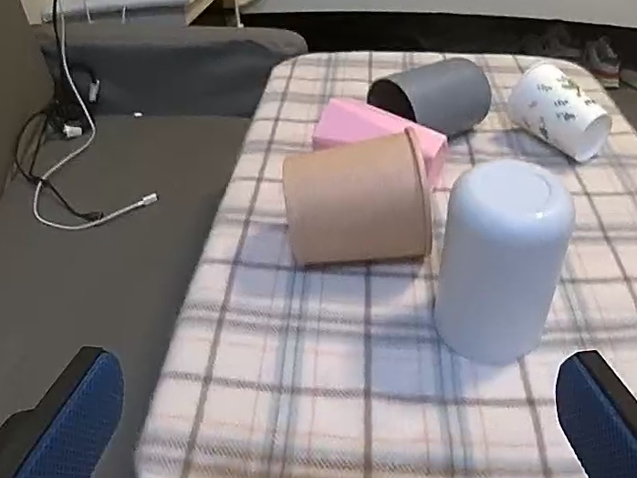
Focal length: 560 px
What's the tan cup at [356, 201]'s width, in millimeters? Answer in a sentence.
A gripper closing on the tan cup at [356, 201] needs an opening of about 88 mm.
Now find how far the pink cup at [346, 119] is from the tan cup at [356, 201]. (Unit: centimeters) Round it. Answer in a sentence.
The direct distance between the tan cup at [356, 201] and the pink cup at [346, 119] works out to 11 cm.
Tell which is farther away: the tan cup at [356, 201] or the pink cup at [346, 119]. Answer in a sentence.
In terms of distance to the camera, between the tan cup at [356, 201] and the pink cup at [346, 119] the larger belongs to the pink cup.
